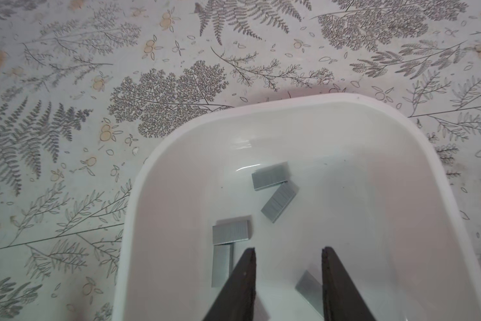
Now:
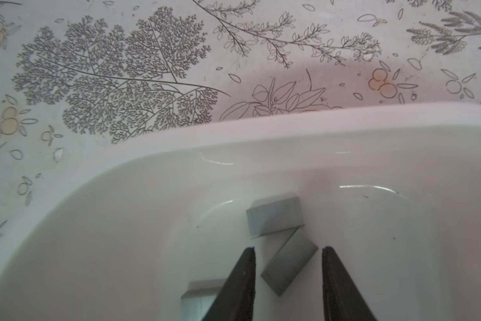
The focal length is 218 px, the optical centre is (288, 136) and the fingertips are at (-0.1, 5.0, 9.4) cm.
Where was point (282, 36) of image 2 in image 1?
[272, 73]
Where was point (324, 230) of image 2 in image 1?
[301, 184]
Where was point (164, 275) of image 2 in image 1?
[202, 214]
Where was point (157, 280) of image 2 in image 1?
[198, 215]
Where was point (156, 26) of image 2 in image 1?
[195, 71]
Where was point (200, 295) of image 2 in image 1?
[223, 224]
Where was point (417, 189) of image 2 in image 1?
[354, 156]
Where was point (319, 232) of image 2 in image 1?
[298, 185]
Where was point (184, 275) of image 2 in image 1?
[213, 216]
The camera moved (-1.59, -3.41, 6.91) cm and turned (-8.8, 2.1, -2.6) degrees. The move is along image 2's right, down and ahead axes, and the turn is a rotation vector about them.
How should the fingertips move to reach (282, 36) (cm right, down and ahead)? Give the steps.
In image 1: (272, 73)
Lens distortion: small
With the camera's turn undone = (272, 73) rotated by (8.8, -2.1, 2.6) degrees = (267, 34)
Parallax in x = 267 - 282 = -15 px
Pixels from centre = 267 - 288 = -21 px
Depth = (focal length * move right - pixels from centre * move ahead) / parallax = (218 * (-1.59) - (-21) * 6.91) / (-15) = (-346.62 - (-145.11)) / (-15) = -201.51 / (-15) = 13.4 cm
Right of the camera ≈ -0.4 cm
Down from the camera ≈ -5.8 cm
From the fingertips = (right, down, depth) - fingertips = (-0.4, -5.8, 13.4) - (-0.1, 5.0, 9.4) = (-0.3, -10.8, 4.0) cm
Between the fingers? no
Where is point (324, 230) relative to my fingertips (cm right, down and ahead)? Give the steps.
In image 1: (301, 184)
Lens distortion: small
With the camera's turn undone = (301, 184) rotated by (8.8, -2.1, 2.6) degrees = (291, 150)
Parallax in y = 150 - 230 = -80 px
Pixels from centre = 150 - 136 = 14 px
Depth = (focal length * move down - pixels from centre * move ahead) / parallax = (218 * (-3.41) - 14 * 6.91) / (-80) = (-743.38 - 96.74) / (-80) = -840.12 / (-80) = 10.5 cm
Right of the camera ≈ 1.7 cm
Down from the camera ≈ 4.2 cm
From the fingertips = (right, down, depth) - fingertips = (1.7, 4.2, 10.5) - (-0.1, 5.0, 9.4) = (1.8, -0.8, 1.1) cm
Between the fingers? maybe
